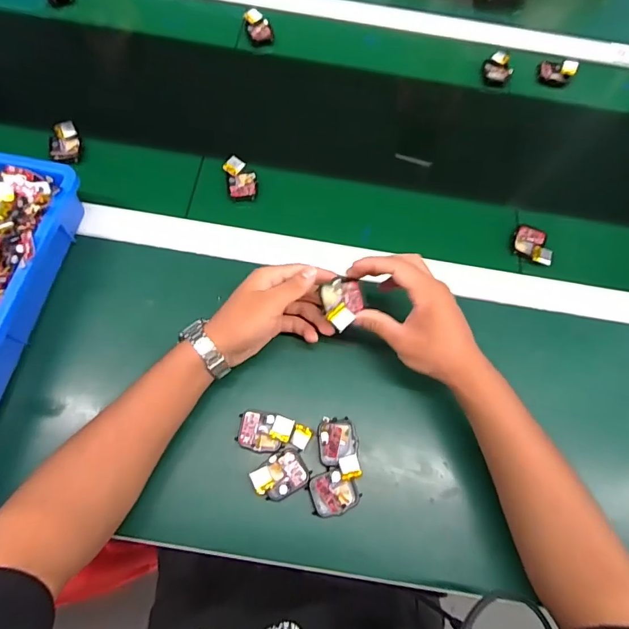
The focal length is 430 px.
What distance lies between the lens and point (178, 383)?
37.7 cm

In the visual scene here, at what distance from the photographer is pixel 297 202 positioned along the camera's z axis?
1.721 ft

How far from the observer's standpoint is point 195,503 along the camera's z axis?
391mm

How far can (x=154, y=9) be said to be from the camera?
649 mm

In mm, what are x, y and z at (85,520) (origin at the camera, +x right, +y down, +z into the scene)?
(-182, 163, 339)

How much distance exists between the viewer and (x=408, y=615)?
0.400m

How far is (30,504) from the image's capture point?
326 mm

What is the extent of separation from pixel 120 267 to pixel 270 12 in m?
0.444

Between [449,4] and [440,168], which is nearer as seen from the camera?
[449,4]

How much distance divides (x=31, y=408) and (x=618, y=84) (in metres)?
0.930

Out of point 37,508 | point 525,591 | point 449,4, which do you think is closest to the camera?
point 37,508

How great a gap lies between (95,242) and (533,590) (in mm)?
551

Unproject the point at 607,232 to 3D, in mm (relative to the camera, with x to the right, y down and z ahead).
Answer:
(359, -101, 525)

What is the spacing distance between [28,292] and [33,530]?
0.218m

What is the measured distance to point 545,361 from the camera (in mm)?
495

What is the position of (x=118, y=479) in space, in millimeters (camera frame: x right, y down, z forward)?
(-162, 136, 353)

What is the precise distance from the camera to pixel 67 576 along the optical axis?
0.337 metres

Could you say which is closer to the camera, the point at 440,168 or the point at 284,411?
the point at 284,411

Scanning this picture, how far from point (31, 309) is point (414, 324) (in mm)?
377

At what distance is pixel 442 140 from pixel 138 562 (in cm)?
110.2

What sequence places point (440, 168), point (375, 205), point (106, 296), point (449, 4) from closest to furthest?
point (106, 296)
point (375, 205)
point (449, 4)
point (440, 168)

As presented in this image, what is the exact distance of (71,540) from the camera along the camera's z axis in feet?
1.094

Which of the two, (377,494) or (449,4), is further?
(449,4)
